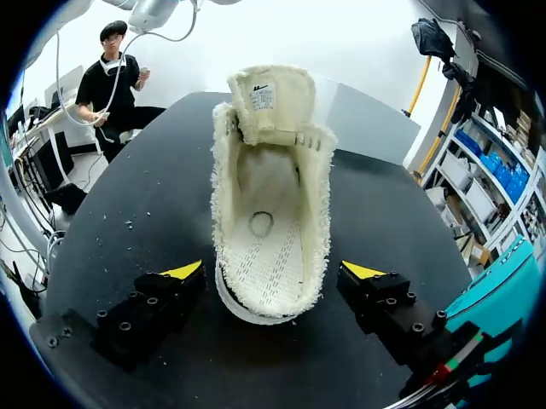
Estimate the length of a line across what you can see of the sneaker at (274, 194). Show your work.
Physical size ≈ 7.7 cm
Edge pixels: (212, 193), (329, 196)
Apparent size = √((329 - 212)² + (196 - 193)²) = 117 px
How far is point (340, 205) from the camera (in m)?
0.229
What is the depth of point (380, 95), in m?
1.163
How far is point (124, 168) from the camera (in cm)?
19.1
